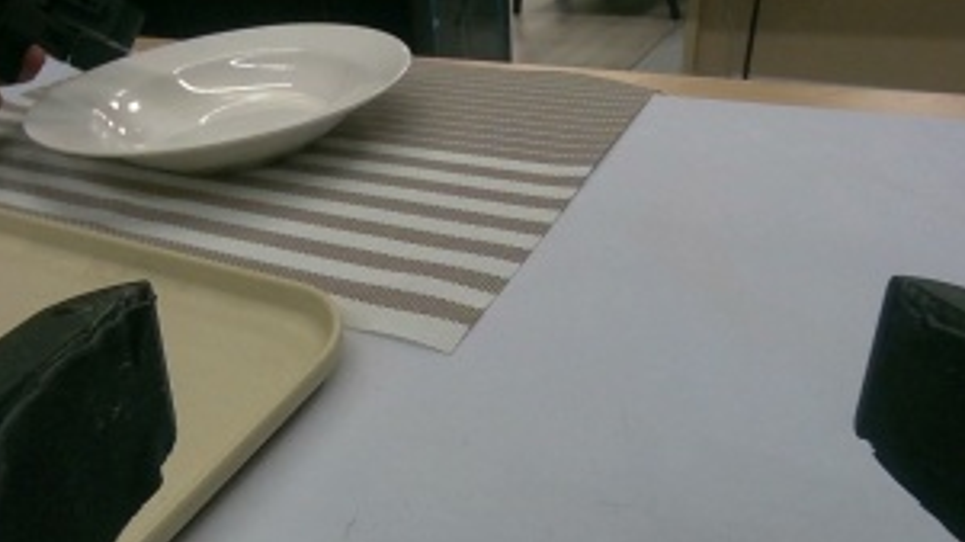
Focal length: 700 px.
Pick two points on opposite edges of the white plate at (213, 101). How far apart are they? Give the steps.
Real size ~ 19.4 cm
Edge pixels: (26, 127), (398, 77)
Size in pixels = sqrt((398 - 26)**2 + (127 - 77)**2) = 375 px
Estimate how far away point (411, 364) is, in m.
0.24
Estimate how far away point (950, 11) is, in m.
1.23
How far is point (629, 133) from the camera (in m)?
0.38
